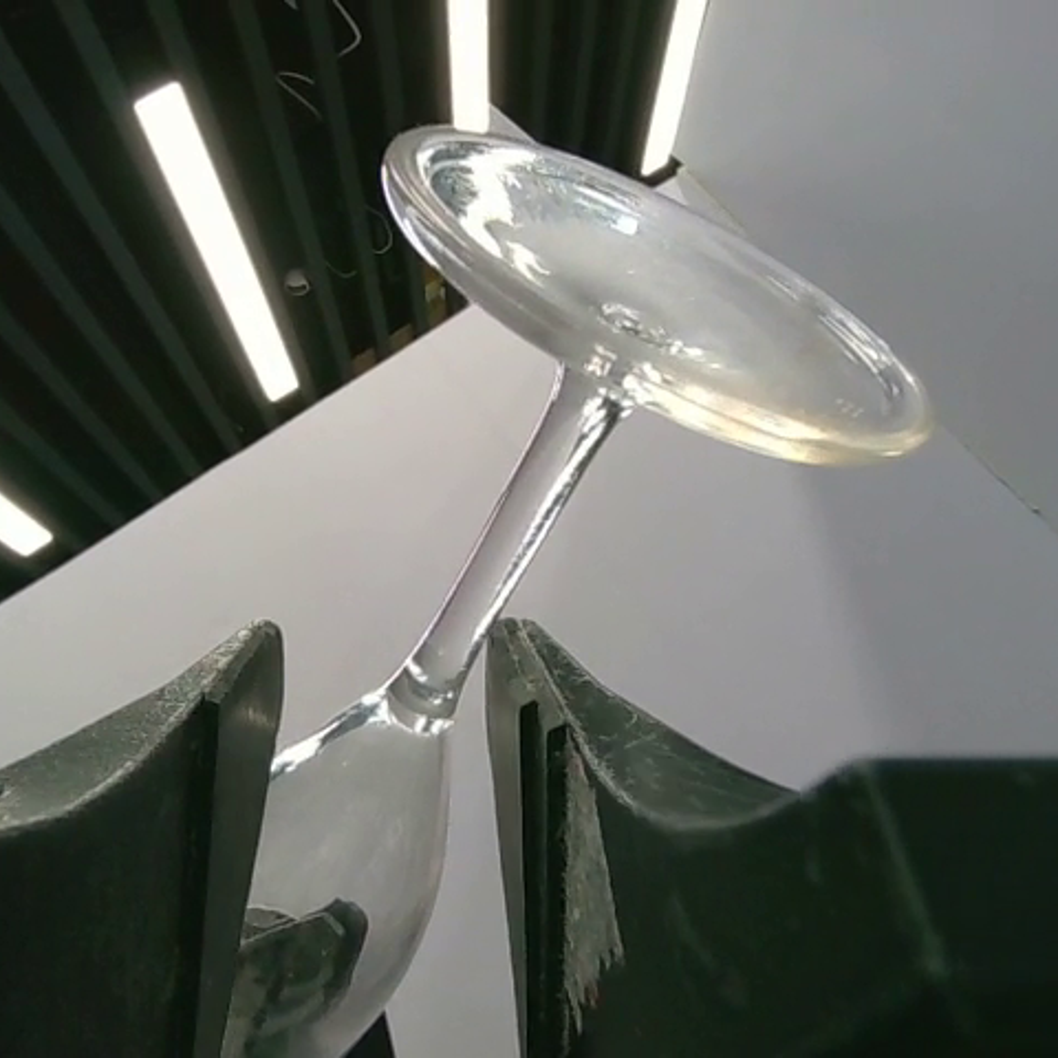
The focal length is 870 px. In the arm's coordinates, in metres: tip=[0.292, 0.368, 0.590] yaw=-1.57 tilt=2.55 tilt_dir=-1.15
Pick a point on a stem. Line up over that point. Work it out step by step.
Stem: pixel (578, 417)
Where the gripper would land: (407, 671)
Error right in the picture ≈ 0.027 m
Error up in the picture ≈ -0.050 m (measured parallel to the ground, though from here the point appears above the landing spot)
Picture right, in the arm's axes = (cos(yaw), sin(yaw)) = (cos(-1.57), sin(-1.57)) = (0.001, -1.000)
Picture up, in the arm's axes = (-sin(yaw), cos(yaw)) = (1.000, 0.001)
Move = error right × picture right + error up × picture up = 0.027 × (0.001, -1.000) + (-0.050) × (1.000, 0.001) = (-0.050, -0.027) m
New position = tip + move = (0.292, 0.368) + (-0.050, -0.027) = (0.242, 0.341) m
Length of the move = √((-0.050)² + (-0.027)²) = 0.057 m
Lined up before moving (within 0.02 m)? 0.057 ≥ 0.02, so no
